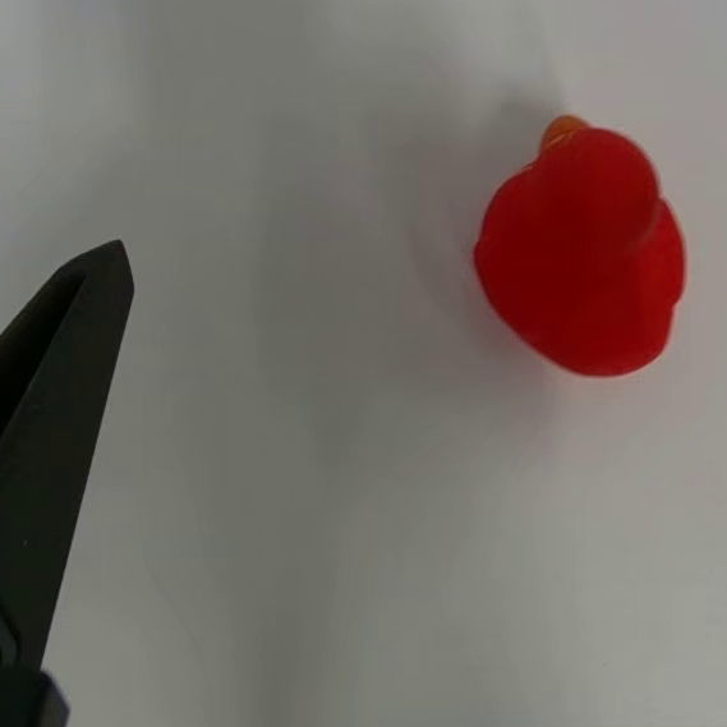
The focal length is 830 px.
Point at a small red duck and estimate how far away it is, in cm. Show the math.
Location: (579, 261)
Edge pixels: (503, 181), (674, 320)
Span in pixels = sqrt((674 - 503)^2 + (320 - 181)^2) = 220 px
Real span: about 4.7 cm
Distance from the camera = focal length * real span / span in pixels = 830 * 4.7 / 220 = 17.7 cm
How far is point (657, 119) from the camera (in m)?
0.208
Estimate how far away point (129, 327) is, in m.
0.189
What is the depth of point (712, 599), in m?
0.184
